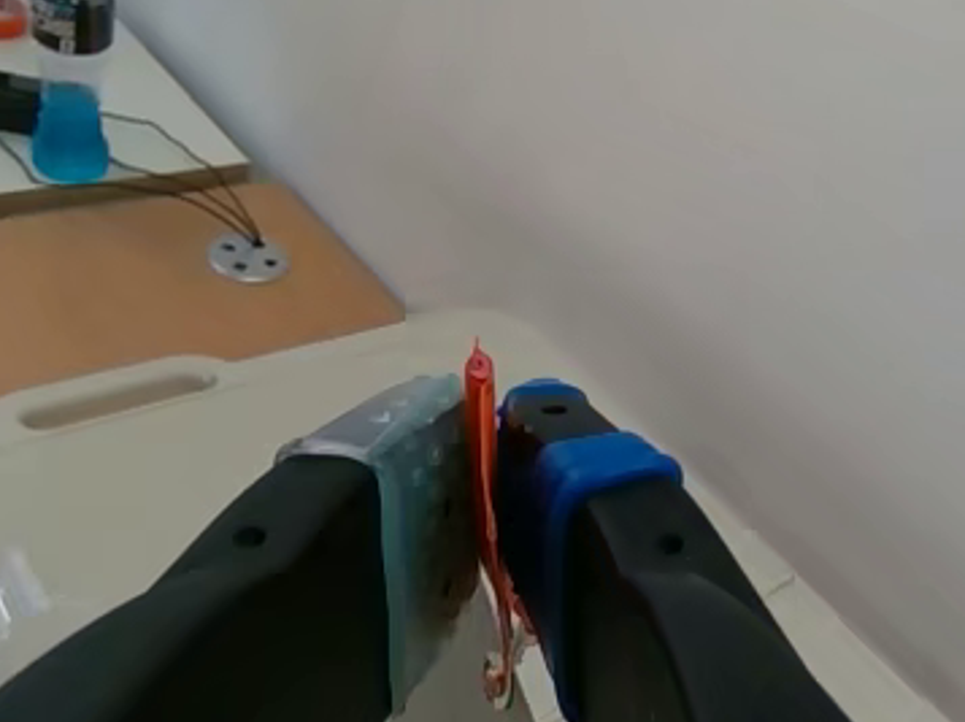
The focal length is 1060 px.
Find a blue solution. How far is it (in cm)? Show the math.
Pixel: (71, 150)
Edges: (71, 85), (71, 182)
Span in pixels = 182 - 85 = 97 px
Physical span ~ 9.2 cm
Depth = focal length * physical span / span in pixels = 1060 * 9.2 / 97 = 100.5 cm
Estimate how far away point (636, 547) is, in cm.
9.1
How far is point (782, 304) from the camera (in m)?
0.73
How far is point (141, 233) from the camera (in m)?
1.01
